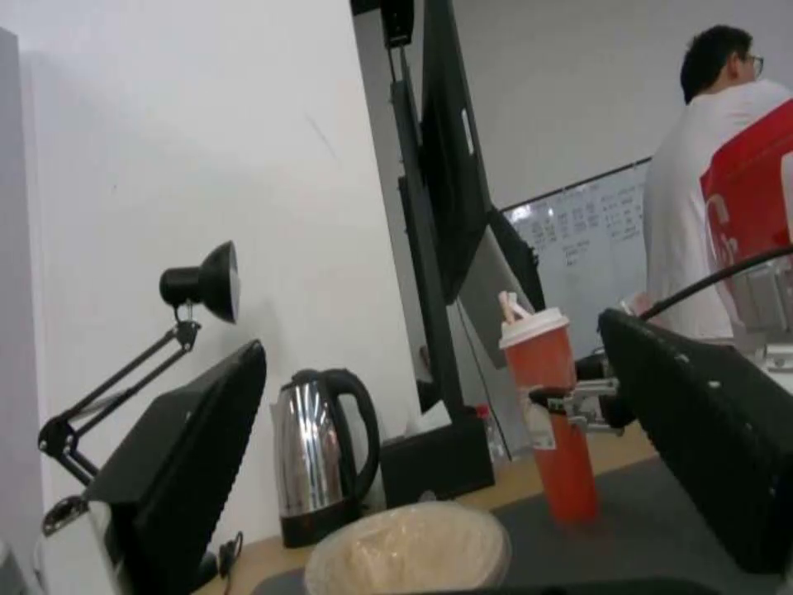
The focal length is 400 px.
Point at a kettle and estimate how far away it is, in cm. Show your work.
Position in the image: (320, 486)
Edges: (275, 460), (379, 452)
Apparent size = √((379 − 275)² + (460 − 452)²) = 104 px
Real size ≈ 19.9 cm
Depth = focal length × real size / apparent size = 400 × 19.9 / 104 = 76.5 cm
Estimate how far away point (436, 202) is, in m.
1.127
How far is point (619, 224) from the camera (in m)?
2.817
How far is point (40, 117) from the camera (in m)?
0.975
